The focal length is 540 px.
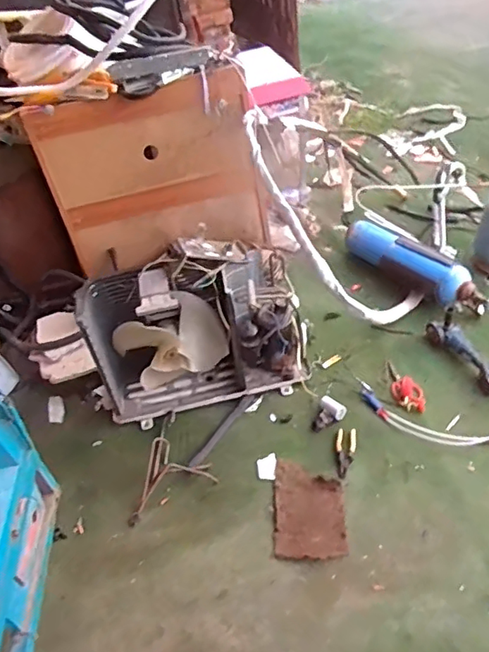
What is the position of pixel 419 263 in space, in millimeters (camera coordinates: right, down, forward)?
(763, -270, 2353)

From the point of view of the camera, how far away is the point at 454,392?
2005 mm

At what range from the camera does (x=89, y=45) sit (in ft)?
7.120

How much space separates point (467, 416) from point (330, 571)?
762 mm

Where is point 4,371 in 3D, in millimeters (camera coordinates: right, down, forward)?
(-1069, 201, 2396)

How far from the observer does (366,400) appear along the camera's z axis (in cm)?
199.1

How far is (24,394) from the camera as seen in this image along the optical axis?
2.414 meters

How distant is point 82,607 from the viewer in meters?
1.624

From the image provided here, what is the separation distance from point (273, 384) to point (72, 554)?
0.931 meters

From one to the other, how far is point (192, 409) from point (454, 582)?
107.3 centimetres

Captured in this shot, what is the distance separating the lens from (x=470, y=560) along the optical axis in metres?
1.514

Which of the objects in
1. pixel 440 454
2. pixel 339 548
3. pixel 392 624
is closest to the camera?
pixel 392 624

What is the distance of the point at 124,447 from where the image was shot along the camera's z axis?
6.726 feet

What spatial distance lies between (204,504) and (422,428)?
791mm

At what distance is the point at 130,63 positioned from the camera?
2163 millimetres

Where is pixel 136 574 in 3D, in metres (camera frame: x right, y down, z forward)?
(-0.338, 0.774, 1.674)

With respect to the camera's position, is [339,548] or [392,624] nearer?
[392,624]

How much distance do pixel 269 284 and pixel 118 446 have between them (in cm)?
84.6

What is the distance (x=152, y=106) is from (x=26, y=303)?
4.023ft

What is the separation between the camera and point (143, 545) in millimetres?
1748

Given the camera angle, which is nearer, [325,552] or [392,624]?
[392,624]

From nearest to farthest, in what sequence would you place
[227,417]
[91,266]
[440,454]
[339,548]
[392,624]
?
[392,624] → [339,548] → [440,454] → [227,417] → [91,266]
